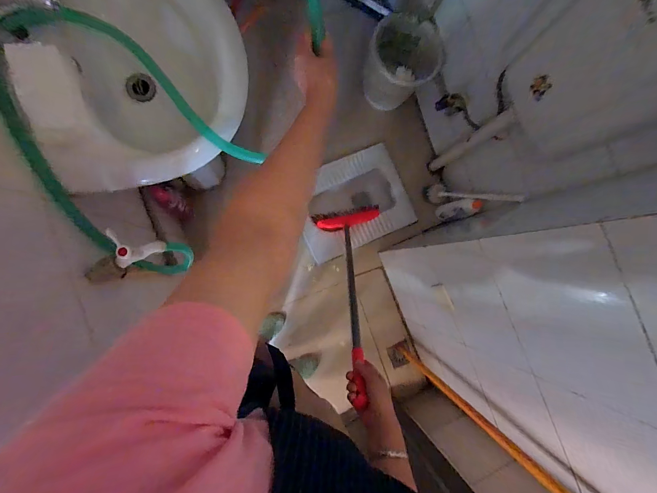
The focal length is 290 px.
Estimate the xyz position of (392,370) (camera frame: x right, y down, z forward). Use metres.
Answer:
(0.294, 0.566, 1.313)

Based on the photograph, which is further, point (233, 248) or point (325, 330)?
point (325, 330)

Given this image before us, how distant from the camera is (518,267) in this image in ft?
2.145

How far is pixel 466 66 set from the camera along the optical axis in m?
1.030

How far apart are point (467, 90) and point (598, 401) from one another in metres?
0.999

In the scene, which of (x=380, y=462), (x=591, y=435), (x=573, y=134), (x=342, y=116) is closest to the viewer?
(x=380, y=462)

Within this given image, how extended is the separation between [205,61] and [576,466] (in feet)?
3.888

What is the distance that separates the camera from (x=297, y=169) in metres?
1.328

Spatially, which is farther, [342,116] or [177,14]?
[342,116]

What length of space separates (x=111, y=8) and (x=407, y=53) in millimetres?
1047

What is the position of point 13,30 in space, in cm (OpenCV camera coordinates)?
(-53.8, -36.9, 49.0)

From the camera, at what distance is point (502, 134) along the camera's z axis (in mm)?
980

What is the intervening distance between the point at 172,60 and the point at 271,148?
0.651m

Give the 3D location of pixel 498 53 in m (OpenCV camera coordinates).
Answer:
(0.522, -0.595, 0.884)

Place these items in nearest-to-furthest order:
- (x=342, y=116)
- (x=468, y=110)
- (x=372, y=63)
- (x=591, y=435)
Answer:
(x=591, y=435)
(x=468, y=110)
(x=372, y=63)
(x=342, y=116)

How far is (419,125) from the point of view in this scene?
1363 mm

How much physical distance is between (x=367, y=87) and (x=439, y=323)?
1.063 metres

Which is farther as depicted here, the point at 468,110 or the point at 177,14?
the point at 468,110

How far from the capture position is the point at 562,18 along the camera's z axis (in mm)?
666

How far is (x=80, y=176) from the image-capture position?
1.633 ft

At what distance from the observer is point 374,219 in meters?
1.324

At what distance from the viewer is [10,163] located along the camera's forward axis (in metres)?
0.521

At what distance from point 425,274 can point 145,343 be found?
95.6cm
